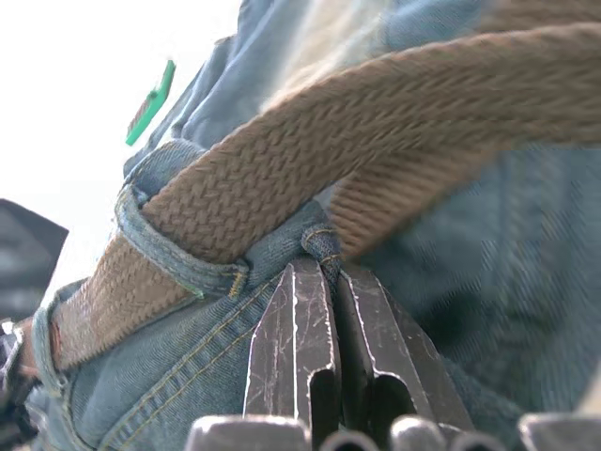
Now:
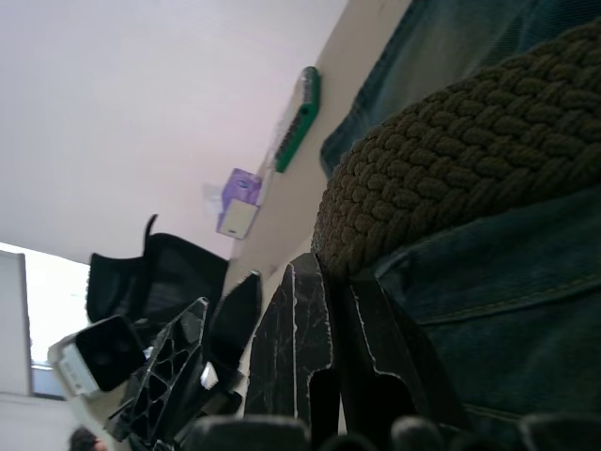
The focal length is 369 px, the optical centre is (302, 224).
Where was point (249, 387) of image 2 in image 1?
on the gripper
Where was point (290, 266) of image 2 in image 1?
on the gripper
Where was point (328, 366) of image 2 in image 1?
on the gripper
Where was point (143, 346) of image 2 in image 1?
out of view
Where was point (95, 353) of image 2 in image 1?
out of view
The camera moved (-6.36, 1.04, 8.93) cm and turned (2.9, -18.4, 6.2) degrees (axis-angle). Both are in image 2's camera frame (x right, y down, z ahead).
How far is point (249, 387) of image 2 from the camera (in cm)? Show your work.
Same point in image 1: it moves with the camera, so can't triangulate
Depth by eye ≈ 6.1 cm
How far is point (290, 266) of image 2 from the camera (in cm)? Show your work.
Same point in image 1: it moves with the camera, so can't triangulate
Depth by eye ≈ 8.1 cm
